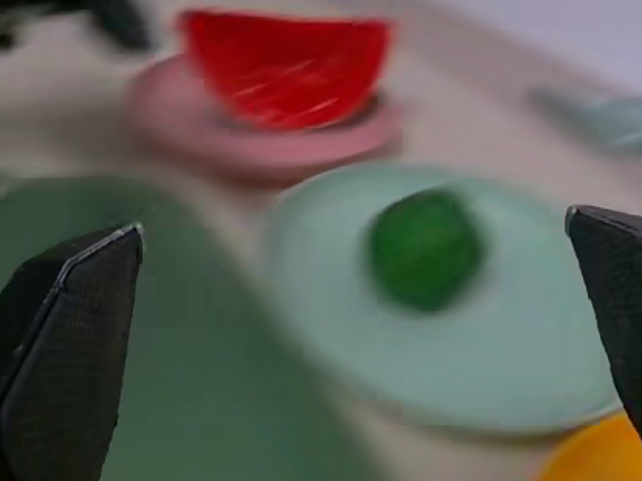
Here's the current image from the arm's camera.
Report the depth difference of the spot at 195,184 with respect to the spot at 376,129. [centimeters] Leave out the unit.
-10.2

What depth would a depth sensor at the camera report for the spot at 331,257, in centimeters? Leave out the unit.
33.1

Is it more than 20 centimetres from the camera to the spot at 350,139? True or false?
True

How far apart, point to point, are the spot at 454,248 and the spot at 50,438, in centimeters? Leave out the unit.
27.2

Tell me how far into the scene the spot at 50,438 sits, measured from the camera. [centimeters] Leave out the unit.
6.6

